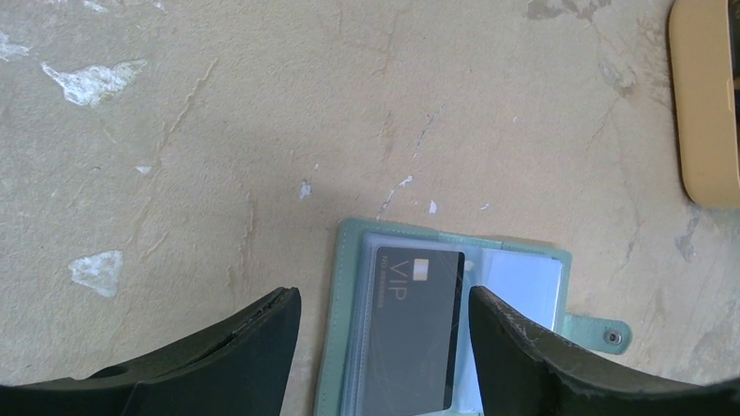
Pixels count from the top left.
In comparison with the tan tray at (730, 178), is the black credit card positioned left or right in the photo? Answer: left
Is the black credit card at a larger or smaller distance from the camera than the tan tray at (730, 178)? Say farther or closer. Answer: closer
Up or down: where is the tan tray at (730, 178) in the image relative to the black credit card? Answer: up
